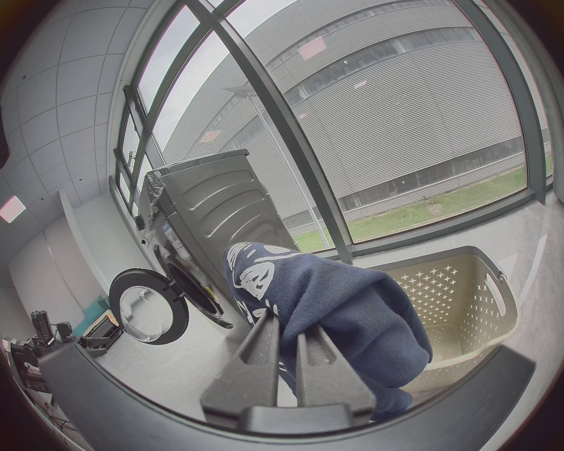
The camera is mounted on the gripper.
Input: Please determine whether the surface at 198,140 is closer to the camera than the surface at 264,221. Reply YES or NO.
Output: NO.
Input: From where the camera stands, is the surface at 194,230 or the surface at 292,205 closer?
Output: The surface at 194,230.
Input: am i right that the surface at 393,201 is further from camera than the surface at 405,103
Reply YES or NO.
Output: YES.
Input: Depth reading at the surface at 223,331 in millimetres?
Output: 691 mm.
Input: Measure the surface at 223,331 to the surface at 264,221, straight line. Use millimetres.
Output: 631 mm.
